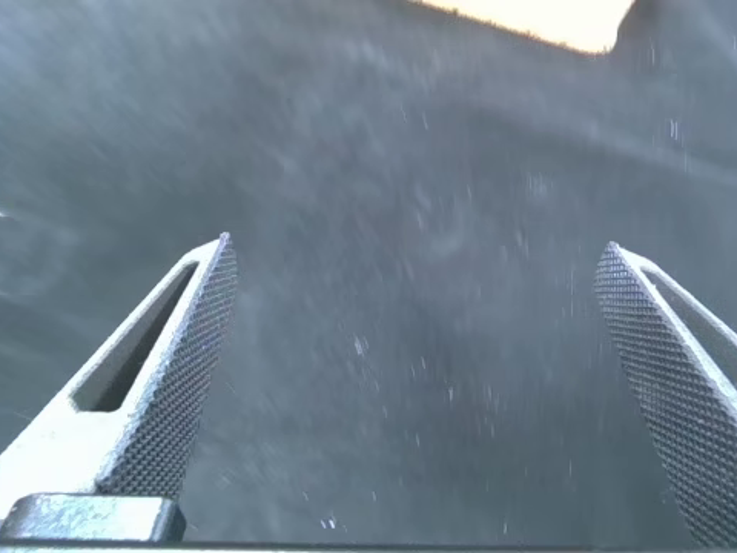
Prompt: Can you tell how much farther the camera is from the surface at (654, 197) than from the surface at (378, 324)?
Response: Looks like 0.057 m.

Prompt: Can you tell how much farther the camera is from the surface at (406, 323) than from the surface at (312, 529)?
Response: Looks like 0.047 m.

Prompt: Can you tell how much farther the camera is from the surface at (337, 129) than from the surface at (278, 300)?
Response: Looks like 0.054 m.

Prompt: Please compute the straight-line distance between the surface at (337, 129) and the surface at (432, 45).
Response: It's about 0.110 m.

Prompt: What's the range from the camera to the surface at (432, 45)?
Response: The depth is 0.362 m.

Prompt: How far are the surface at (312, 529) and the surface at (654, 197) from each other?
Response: Roughly 0.286 m in a straight line.

